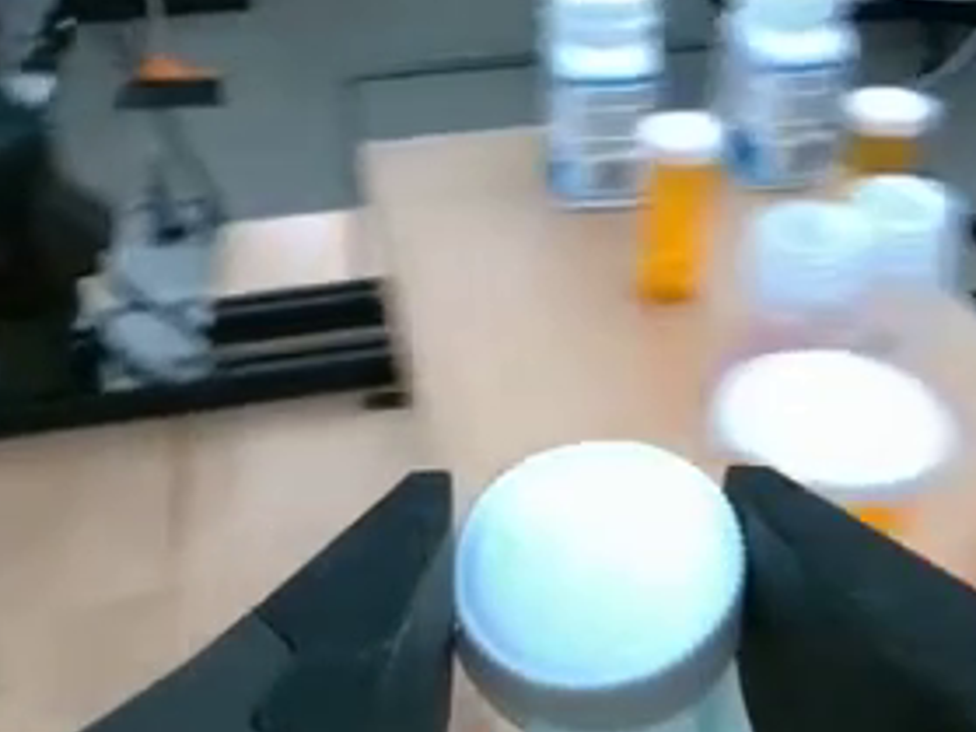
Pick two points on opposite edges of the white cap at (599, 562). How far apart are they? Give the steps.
Real size ≈ 2.5 cm
Opposite edges: (599, 443), (599, 726)
Size in the image = 726 - 443 = 283 px
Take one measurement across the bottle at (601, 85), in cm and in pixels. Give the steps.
Real size ≈ 4.1 cm
Opposite edges: (547, 85), (659, 85)
Size in the image = 659 - 547 = 112 px
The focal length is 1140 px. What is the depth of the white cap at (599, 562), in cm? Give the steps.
Distance from the camera = focal length * real size / size in the image = 1140 * 2.5 / 283 = 10.1 cm
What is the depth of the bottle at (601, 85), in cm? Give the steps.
Distance from the camera = focal length * real size / size in the image = 1140 * 4.1 / 112 = 41.7 cm
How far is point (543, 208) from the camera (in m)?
0.446
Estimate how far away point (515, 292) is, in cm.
39.8
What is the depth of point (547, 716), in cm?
9.6
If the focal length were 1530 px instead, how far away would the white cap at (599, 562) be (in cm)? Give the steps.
Distance from the camera = focal length * real size / size in the image = 1530 * 2.5 / 283 = 13.5 cm
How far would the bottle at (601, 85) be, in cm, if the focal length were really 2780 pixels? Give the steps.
Distance from the camera = focal length * real size / size in the image = 2780 * 4.1 / 112 = 101.8 cm
